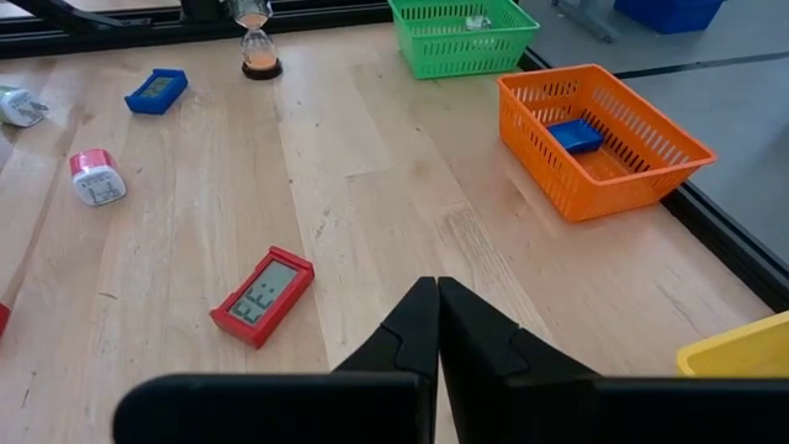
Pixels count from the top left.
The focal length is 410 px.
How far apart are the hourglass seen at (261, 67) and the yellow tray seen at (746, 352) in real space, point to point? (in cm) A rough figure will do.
48cm.
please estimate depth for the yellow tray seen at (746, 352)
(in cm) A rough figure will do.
22cm.
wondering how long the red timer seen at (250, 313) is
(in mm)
62mm.
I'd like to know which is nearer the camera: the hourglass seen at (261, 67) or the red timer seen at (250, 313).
The red timer.
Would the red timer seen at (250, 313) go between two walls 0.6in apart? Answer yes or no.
No.
